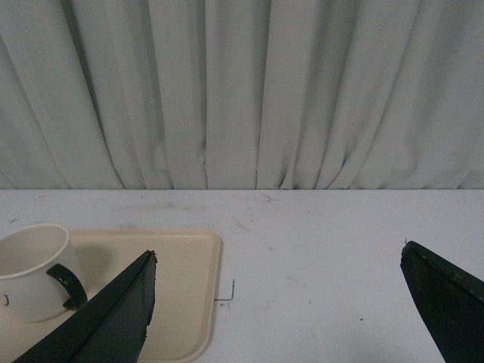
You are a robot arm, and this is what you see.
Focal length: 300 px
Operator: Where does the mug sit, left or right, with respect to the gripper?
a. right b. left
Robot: b
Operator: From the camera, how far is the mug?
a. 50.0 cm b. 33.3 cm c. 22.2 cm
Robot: b
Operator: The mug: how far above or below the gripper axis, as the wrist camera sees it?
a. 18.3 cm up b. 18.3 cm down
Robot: b
